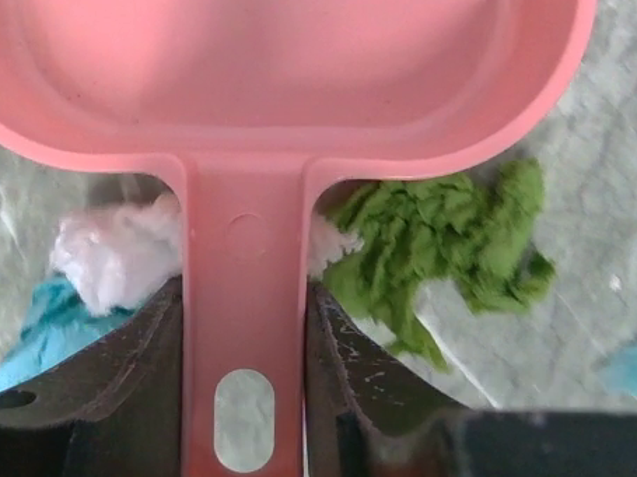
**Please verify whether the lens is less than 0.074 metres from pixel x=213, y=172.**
No

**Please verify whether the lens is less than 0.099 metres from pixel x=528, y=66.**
No

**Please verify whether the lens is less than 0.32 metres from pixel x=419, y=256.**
Yes

